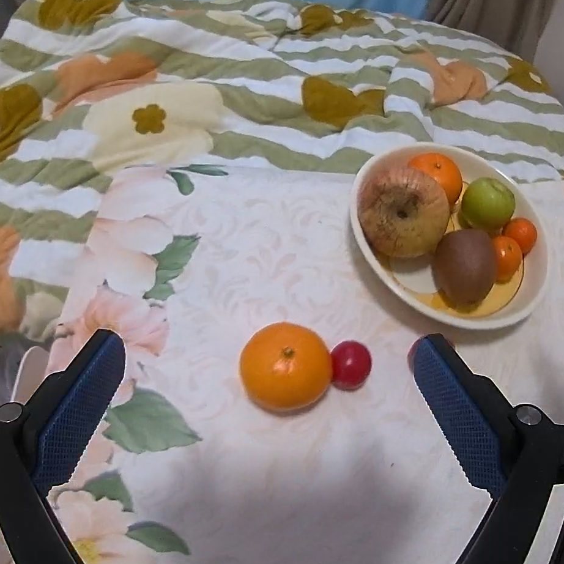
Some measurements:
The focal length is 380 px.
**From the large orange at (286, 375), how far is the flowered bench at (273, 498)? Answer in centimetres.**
About 8.9 cm, straight-line.

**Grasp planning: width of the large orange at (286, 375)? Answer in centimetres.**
5.7 cm

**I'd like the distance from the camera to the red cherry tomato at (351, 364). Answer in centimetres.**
Approximately 23.3 cm.

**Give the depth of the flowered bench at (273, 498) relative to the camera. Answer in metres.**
Approximately 0.199 m.

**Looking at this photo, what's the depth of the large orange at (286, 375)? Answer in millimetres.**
Around 209 mm.

